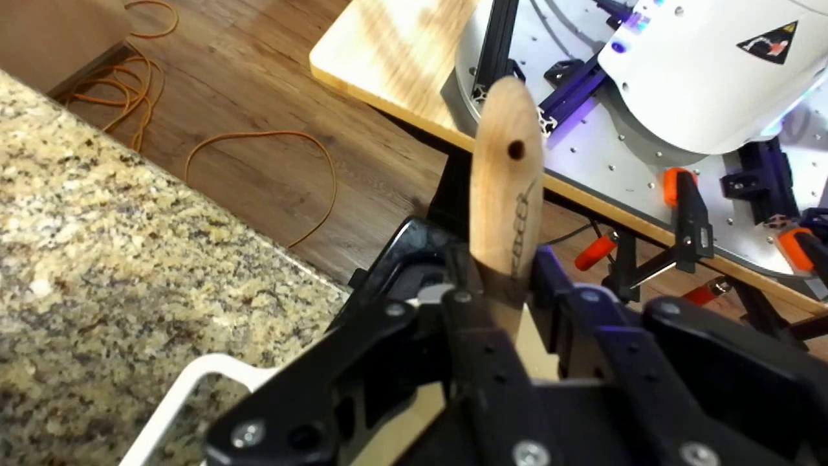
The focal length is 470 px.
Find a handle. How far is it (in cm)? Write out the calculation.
Location: (507, 159)
Edges: (469, 207), (540, 208)
Apparent size = √((540 - 469)² + (208 - 207)²) = 71 px
True size ≈ 2.2 cm
Depth = focal length · true size / apparent size = 470 · 2.2 / 71 = 14.6 cm
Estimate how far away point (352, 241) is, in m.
1.36
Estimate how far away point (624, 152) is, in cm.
46.0
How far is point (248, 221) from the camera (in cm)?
133.5
